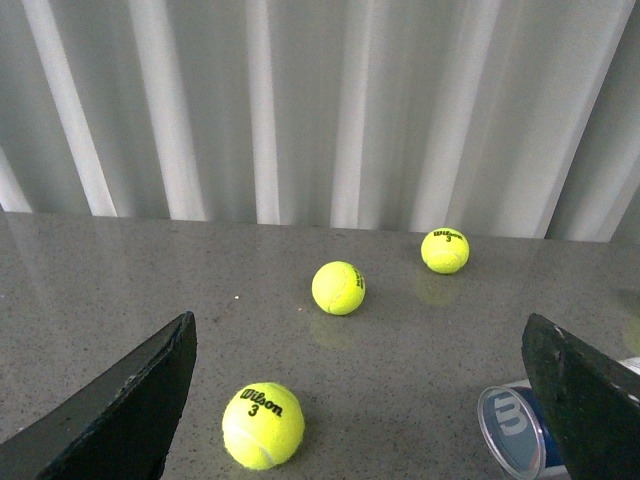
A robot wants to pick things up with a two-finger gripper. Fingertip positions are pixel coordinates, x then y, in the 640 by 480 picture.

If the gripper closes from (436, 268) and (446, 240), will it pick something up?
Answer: Yes

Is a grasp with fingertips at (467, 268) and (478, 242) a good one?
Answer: No

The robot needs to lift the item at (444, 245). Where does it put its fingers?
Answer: [[417, 246], [471, 260]]

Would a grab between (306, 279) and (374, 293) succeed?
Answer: Yes

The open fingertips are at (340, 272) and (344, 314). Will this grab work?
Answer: Yes

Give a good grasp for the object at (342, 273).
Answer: [[307, 280], [370, 300]]

